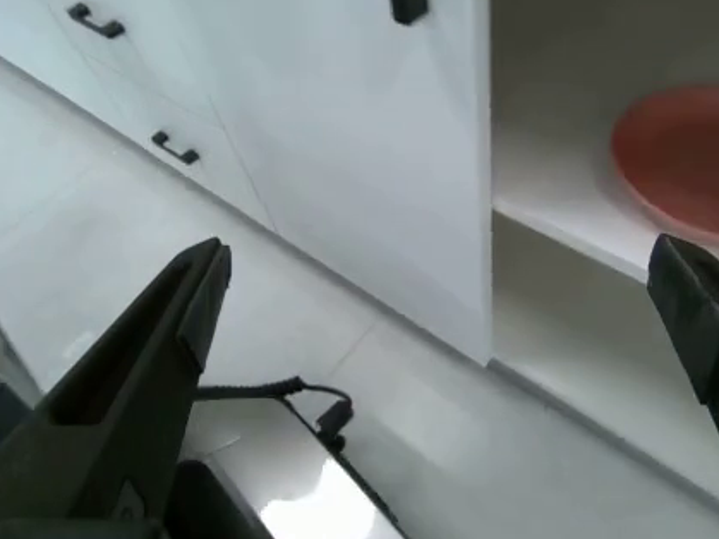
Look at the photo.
Q1. Which one is farther, camera-wise: the pale floor at (28, 181) or the spot at pixel (237, 308)?
A1. The pale floor at (28, 181).

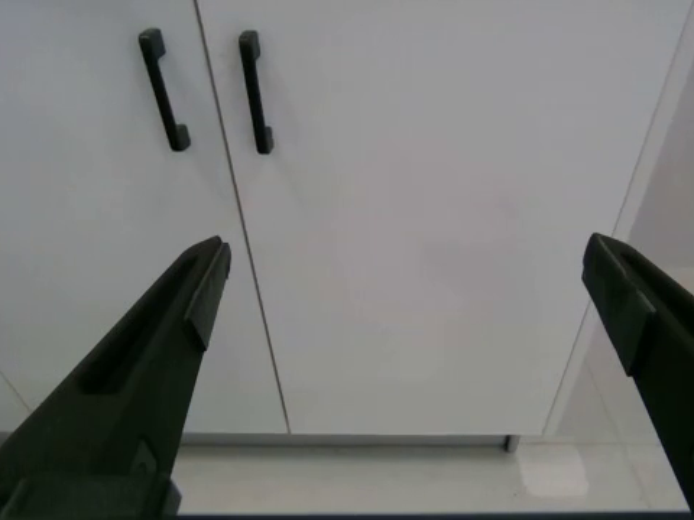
Q2. Which one is farther, camera-wise: the spot at pixel (71, 317) or the double cabinet doors at (421, 215)?
A2. The spot at pixel (71, 317).

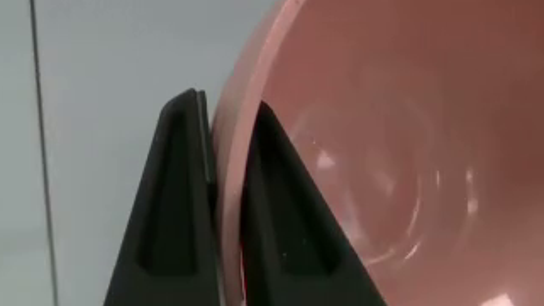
Q3. Which one is farther, camera-wise: the spot at pixel (495, 240) or the spot at pixel (46, 141)?
A3. The spot at pixel (46, 141).

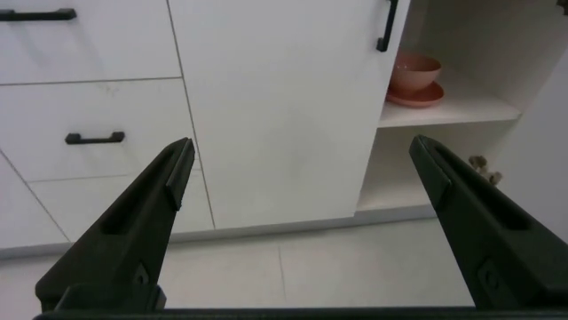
Q4. Which one is farther, camera-wise: the spot at pixel (526, 236) or the spot at pixel (244, 273)?
A4. The spot at pixel (244, 273).

